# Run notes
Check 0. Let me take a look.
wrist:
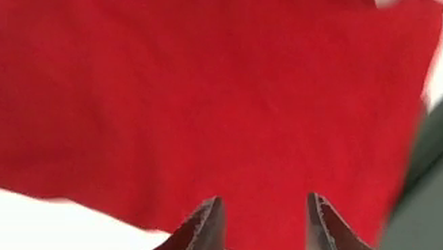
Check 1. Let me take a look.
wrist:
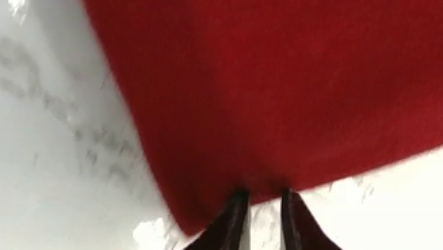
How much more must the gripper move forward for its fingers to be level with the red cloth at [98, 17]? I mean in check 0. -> 13.9 centimetres.
